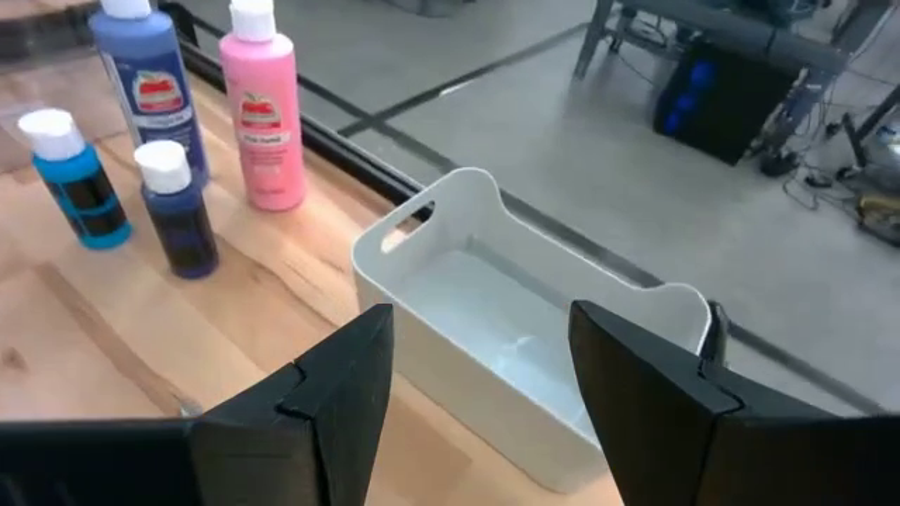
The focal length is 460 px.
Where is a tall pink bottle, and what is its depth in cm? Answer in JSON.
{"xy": [255, 48], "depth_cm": 30.2}
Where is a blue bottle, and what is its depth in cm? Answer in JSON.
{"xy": [132, 28], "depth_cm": 29.9}
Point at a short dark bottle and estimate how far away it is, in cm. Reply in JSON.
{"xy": [173, 194], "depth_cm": 28.5}
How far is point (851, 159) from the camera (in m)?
2.52
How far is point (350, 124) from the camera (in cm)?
203.8
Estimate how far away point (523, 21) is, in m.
3.30
